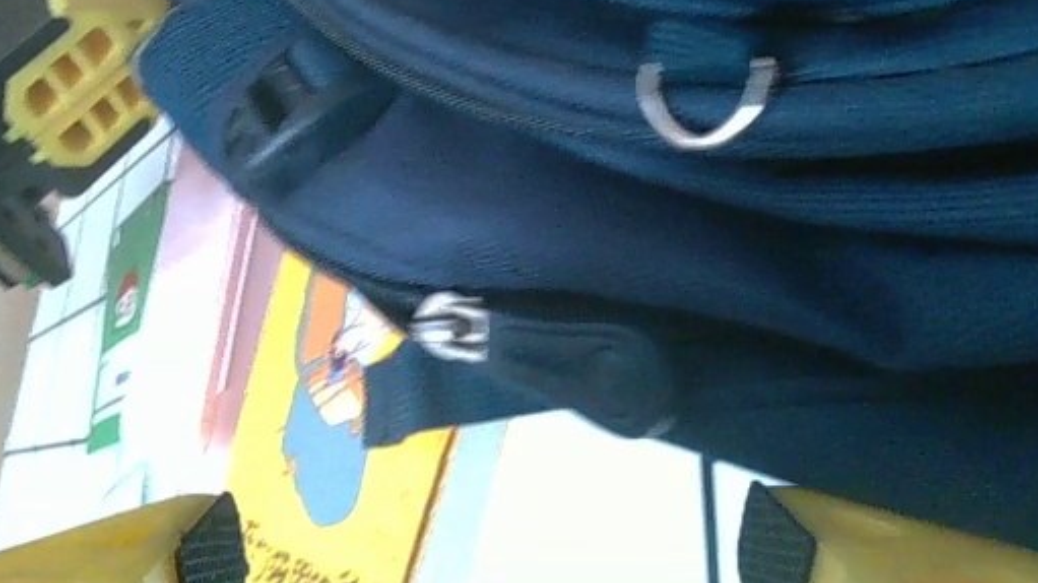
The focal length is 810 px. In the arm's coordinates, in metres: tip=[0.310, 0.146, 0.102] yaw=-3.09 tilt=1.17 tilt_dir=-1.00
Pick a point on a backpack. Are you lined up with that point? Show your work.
Backpack: at (679, 70)
Going straight down, the gripper lands at: (864, 562)
Offset right in the picture: about 0.030 m, ignoring height (the point only appears left of the landing spot because of the viewpoint)
Offset up in the picture: about 0.053 m
Picture right, in the arm's axes = (cos(yaw), sin(yaw)) = (cos(-3.09), sin(-3.09)) = (-0.999, -0.052)
Picture up, in the arm's axes = (-sin(yaw), cos(yaw)) = (0.052, -0.999)
Move = offset right * picture right + offset up * picture up = 0.030 * (-0.999, -0.052) + 0.053 * (0.052, -0.999) = (-0.027, -0.055) m
Goal = tip + move = (0.310, 0.146) + (-0.027, -0.055) = (0.283, 0.091) m
Length of the move = sqrt((-0.027)^2 + (-0.055)^2) = 0.061 m
Lined up (within 0.02 m)? 0.061 >= 0.02, so no
